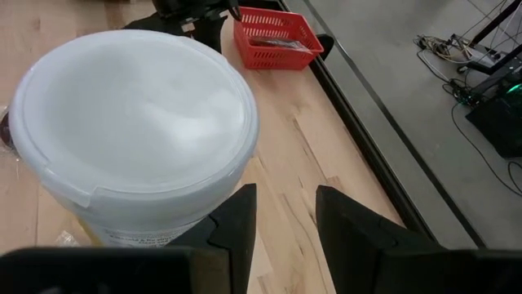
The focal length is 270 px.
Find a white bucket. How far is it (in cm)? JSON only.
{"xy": [134, 123], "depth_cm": 11.9}
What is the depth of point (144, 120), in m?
0.122
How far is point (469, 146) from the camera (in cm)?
215.8
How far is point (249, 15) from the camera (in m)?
0.500
